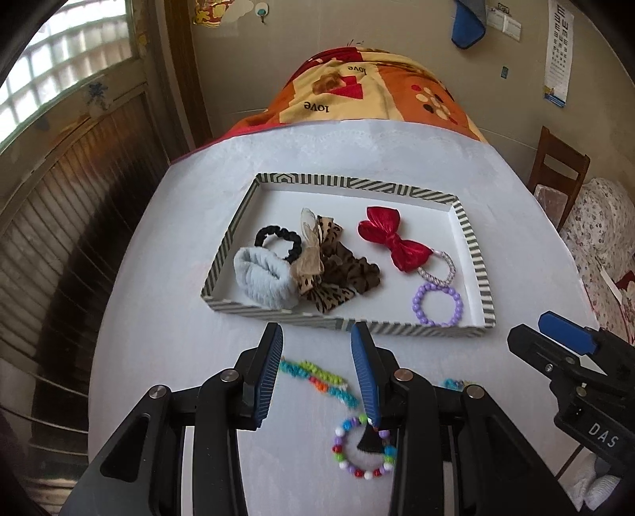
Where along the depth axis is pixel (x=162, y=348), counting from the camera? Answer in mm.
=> 236 mm
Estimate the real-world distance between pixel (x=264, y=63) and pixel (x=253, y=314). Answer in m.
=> 0.720 m
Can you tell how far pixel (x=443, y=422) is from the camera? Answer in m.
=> 0.062 m
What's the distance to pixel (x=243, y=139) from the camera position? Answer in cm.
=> 41.2 cm
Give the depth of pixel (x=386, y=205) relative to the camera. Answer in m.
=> 0.370 m
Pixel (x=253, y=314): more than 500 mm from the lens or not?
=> No
